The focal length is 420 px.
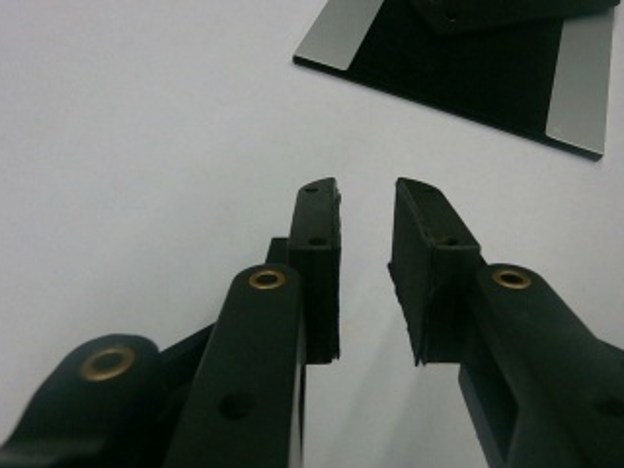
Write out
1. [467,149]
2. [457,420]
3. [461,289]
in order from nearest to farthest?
[461,289], [457,420], [467,149]

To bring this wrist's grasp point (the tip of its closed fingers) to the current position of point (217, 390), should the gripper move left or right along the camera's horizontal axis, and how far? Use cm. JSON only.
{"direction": "left", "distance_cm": 2.9}

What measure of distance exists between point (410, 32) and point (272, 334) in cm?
21.8

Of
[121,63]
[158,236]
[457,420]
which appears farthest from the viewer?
[121,63]

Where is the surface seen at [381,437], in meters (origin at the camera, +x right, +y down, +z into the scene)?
(0.022, 0.066, 0.134)

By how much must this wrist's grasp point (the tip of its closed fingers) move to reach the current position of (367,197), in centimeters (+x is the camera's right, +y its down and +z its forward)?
(0.7, -1.7, 6.9)

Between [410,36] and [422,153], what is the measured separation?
80 millimetres

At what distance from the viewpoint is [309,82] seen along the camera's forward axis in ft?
0.70

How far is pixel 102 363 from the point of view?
6.2cm

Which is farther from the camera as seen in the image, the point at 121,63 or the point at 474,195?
the point at 121,63

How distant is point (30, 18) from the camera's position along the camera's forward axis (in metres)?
0.23

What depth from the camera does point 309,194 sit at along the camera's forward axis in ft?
0.34

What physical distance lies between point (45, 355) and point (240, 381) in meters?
0.12

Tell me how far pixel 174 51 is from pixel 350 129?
0.330 feet

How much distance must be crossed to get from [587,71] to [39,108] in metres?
0.28

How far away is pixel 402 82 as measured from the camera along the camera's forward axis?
0.692 feet

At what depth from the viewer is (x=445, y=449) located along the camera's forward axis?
0.435ft

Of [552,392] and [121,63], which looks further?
[121,63]

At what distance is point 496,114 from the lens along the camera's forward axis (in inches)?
7.97

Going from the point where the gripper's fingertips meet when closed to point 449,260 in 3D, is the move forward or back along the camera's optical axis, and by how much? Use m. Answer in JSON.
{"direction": "back", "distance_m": 0.031}

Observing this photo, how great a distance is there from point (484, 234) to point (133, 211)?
144 millimetres

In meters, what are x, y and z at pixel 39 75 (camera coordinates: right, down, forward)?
(-0.129, -0.076, 0.209)

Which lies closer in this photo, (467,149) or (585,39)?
(467,149)

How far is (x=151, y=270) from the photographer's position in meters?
0.16

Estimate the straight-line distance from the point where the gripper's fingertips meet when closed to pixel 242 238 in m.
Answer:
0.07

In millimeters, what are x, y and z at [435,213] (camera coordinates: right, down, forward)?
(28, -5, 93)

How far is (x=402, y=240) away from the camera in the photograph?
10.2 centimetres
